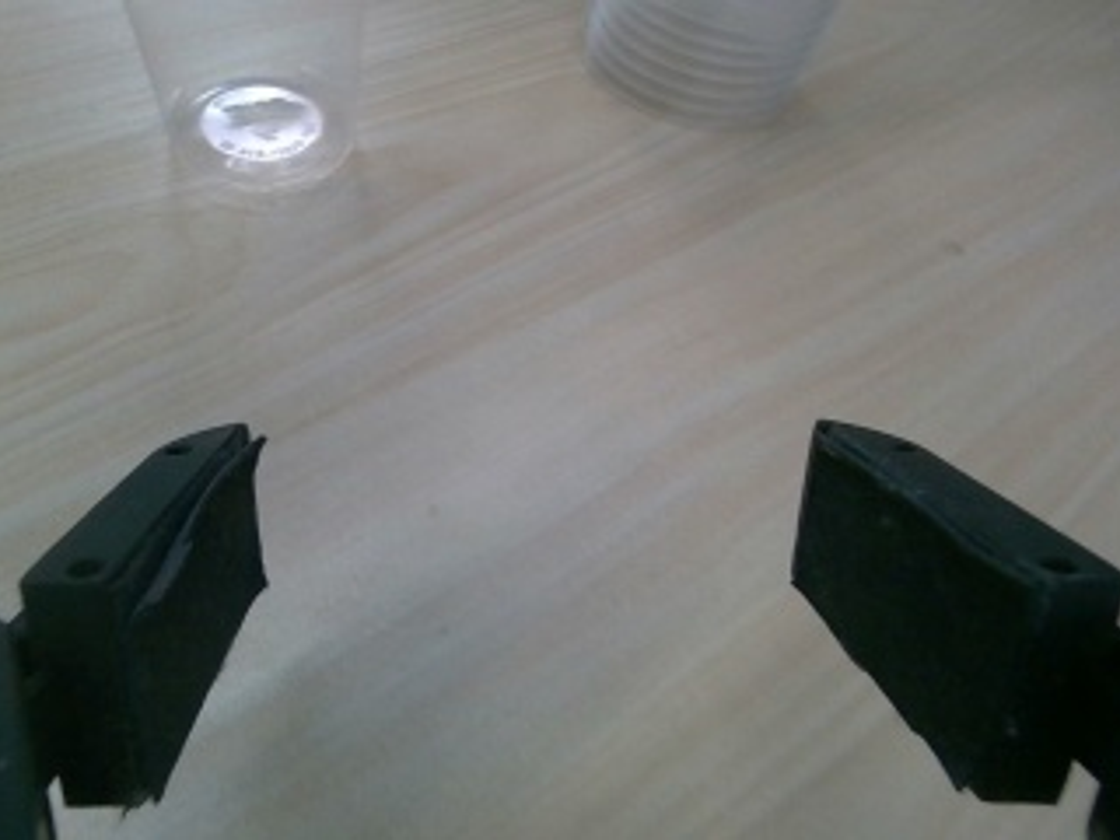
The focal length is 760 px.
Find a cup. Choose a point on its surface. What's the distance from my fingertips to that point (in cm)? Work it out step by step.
Where the fingertips would meet: pixel (524, 464), depth ≈ 11.2 cm
Cup: pixel (250, 61), depth ≈ 17.7 cm
Forward = object depth − fingertip depth = 17.7 − 11.2 = 6.5 cm
Right of the fingertips ≈ -5.8 cm
Down from the fingertips ≈ -9.1 cm
Distance = √(forward² + right² + down²) = √(6.5² + (-5.8)² + (-9.1)²) = 12.6 cm
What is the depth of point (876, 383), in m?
0.18
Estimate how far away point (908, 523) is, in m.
0.08
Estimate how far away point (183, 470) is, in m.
0.08
